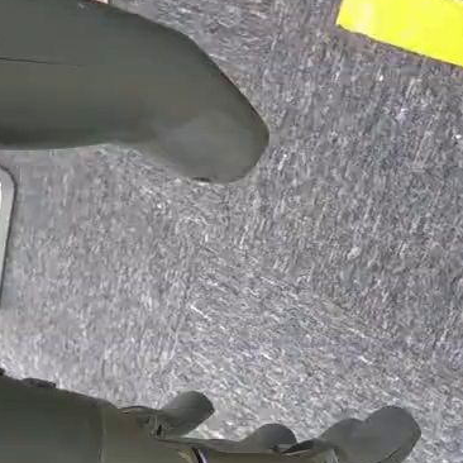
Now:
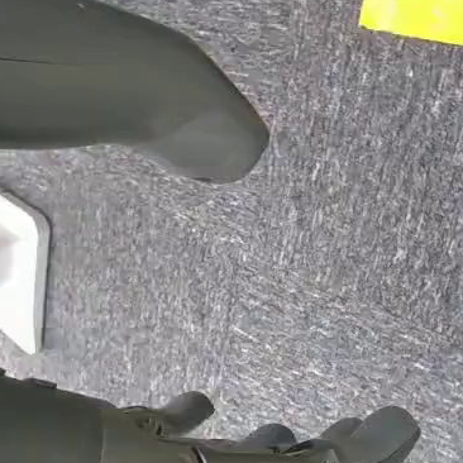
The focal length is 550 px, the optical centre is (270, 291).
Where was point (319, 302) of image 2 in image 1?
[274, 290]
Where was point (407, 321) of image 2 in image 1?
[356, 316]
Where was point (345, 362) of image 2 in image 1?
[294, 349]
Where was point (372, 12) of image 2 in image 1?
[350, 12]
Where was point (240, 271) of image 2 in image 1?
[201, 251]
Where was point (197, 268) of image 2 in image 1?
[160, 244]
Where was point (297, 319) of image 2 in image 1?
[252, 303]
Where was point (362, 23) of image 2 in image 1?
[339, 22]
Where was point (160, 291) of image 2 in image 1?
[120, 263]
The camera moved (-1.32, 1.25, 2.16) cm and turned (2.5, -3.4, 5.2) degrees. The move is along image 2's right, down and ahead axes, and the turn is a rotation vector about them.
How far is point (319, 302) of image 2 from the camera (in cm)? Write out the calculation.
In image 1: (274, 290)
Lens distortion: small
Corrected for the turn = (274, 290) rotated by (-2.5, 3.4, -5.2) degrees = (308, 312)
Disparity in x = 308 - 319 = -11 px
Pixels from centre = 308 - 270 = 38 px
Depth = (focal length * move right - pixels from centre * move ahead) / disparity = (550 * (-1.32) - 38 * 2.16) / (-11) = (-726 - 82.08) / (-11) = -808.08 / (-11) = 73.5 cm
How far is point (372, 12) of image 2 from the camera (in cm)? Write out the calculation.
In image 1: (350, 12)
Lens distortion: small
Corrected for the turn = (350, 12) rotated by (-2.5, 3.4, -5.2) degrees = (357, 32)
Disparity in y = 32 - 12 = 20 px
Pixels from centre = 32 - 291 = -259 px
Depth = (focal length * move down - pixels from centre * move ahead) / disparity = (550 * 1.25 - (-259) * 2.16) / 20 = (687.5 - (-559.44)) / 20 = 1246.94 / 20 = 62.3 cm
